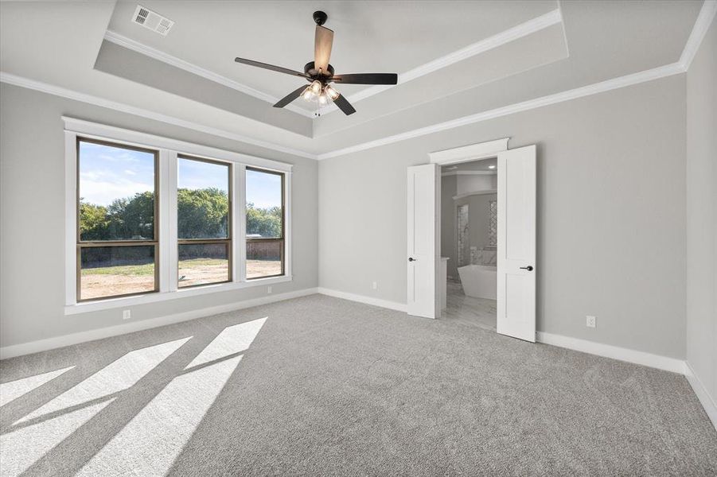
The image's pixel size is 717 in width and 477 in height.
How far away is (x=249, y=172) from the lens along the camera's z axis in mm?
5191

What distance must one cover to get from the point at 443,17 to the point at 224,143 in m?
3.56

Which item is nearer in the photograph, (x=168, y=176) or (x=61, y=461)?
(x=61, y=461)

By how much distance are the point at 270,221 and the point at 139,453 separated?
4102 mm

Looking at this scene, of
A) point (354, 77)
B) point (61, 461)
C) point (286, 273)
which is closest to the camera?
point (61, 461)

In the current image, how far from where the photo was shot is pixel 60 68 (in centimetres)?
289

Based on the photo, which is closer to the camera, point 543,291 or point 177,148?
point 543,291

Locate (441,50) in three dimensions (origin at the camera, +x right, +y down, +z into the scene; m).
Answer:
(0.87, -1.97, 3.18)

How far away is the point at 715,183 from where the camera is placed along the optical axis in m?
2.05

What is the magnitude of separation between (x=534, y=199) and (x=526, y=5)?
188 centimetres

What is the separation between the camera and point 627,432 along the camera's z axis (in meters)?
1.95

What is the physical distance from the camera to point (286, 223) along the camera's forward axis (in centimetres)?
572

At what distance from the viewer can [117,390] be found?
2.47 m

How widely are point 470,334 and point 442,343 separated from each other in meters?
0.53

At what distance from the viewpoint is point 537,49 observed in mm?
2783

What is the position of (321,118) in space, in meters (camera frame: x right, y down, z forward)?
(-0.58, -1.91, 4.85)

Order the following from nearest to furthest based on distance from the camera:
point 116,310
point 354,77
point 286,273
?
point 354,77, point 116,310, point 286,273

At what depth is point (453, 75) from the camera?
333 centimetres

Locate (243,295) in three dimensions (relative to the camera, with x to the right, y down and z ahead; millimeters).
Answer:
(-1898, 942, 5031)

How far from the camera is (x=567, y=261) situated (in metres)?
3.38

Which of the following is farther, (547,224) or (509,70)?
(547,224)

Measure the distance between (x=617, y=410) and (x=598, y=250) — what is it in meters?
1.64

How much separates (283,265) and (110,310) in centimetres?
264
